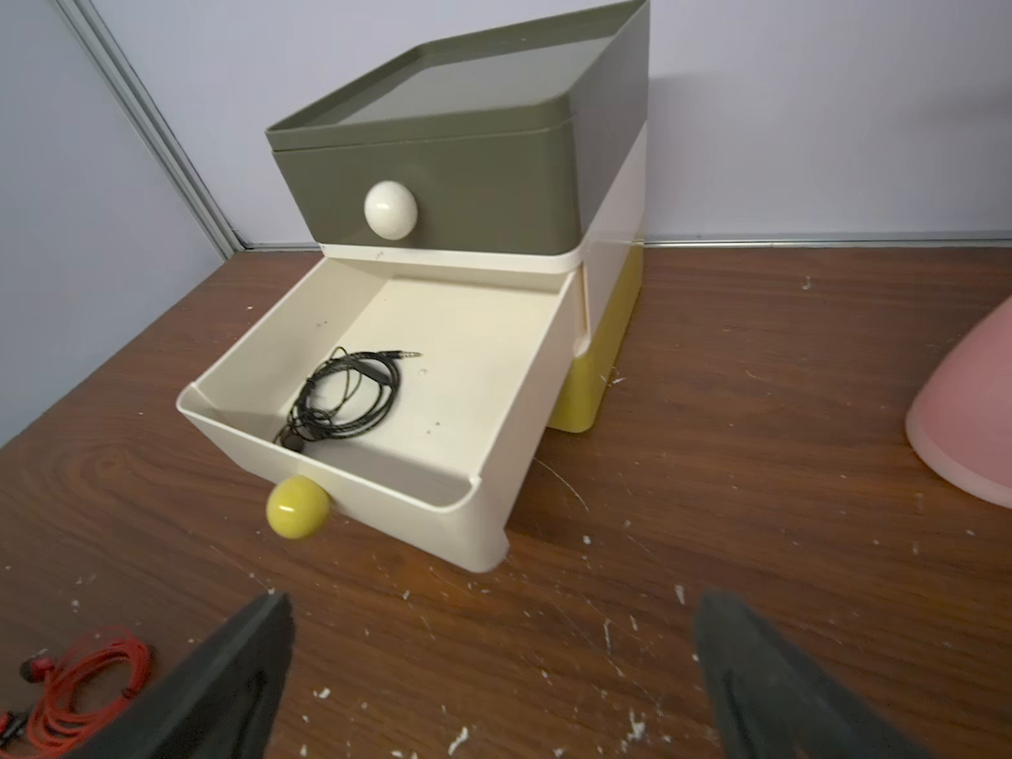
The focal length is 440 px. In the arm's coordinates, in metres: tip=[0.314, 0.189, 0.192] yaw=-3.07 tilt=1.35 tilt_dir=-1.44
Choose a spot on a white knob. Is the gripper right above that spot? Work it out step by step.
White knob: pixel (390, 209)
Spot straight below the gripper: below the image
Offset right in the image ≈ -0.044 m
Offset up in the image ≈ 0.194 m
Image right, in the arm's axes = (cos(yaw), sin(yaw)) = (cos(-3.07), sin(-3.07)) = (-0.997, -0.072)
Image up, in the arm's axes = (-sin(yaw), cos(yaw)) = (0.072, -0.997)
Move = offset right · image right + offset up · image up = -0.044 · (-0.997, -0.072) + 0.194 · (0.072, -0.997) = (0.058, -0.190) m
Target = tip + move = (0.314, 0.189) + (0.058, -0.190) = (0.372, -0.001) m
Length of the move = √(0.058² + (-0.190)²) = 0.199 m
Lined up (within 0.02 m)? 0.199 ≥ 0.02, so no
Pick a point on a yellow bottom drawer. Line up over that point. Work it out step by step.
Yellow bottom drawer: pixel (594, 382)
Spot straight below the gripper: below the image
Offset right in the image ≈ 0.055 m
Offset up in the image ≈ 0.201 m
Image right, in the arm's axes = (cos(yaw), sin(yaw)) = (cos(-3.07), sin(-3.07)) = (-0.997, -0.072)
Image up, in the arm's axes = (-sin(yaw), cos(yaw)) = (0.072, -0.997)
Move = offset right · image right + offset up · image up = 0.055 · (-0.997, -0.072) + 0.201 · (0.072, -0.997) = (-0.040, -0.204) m
Target = tip + move = (0.314, 0.189) + (-0.040, -0.204) = (0.274, -0.015) m
Length of the move = √((-0.040)² + (-0.204)²) = 0.208 m
Lined up before the move (within 0.02 m)? 0.208 ≥ 0.02, so no
